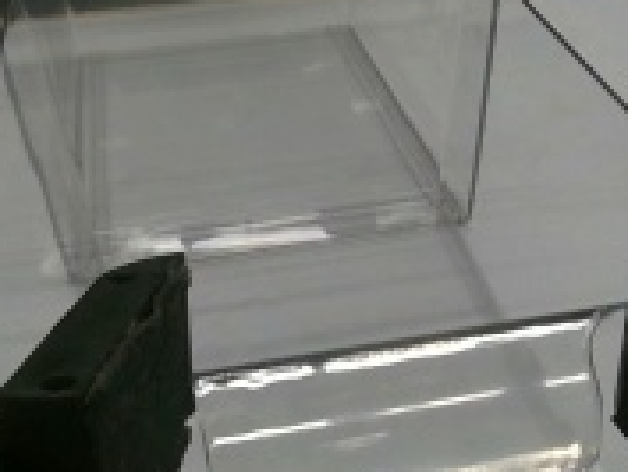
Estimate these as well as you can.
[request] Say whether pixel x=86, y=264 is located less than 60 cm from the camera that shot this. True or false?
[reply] true
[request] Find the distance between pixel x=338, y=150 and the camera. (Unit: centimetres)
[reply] 35.2 cm
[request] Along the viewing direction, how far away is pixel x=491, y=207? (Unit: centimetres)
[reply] 31.7 cm
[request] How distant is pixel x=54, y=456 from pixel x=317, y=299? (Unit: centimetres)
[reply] 21.0 cm
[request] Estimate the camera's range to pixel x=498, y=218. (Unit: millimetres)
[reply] 313 mm
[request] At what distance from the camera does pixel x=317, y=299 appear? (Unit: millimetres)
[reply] 278 mm
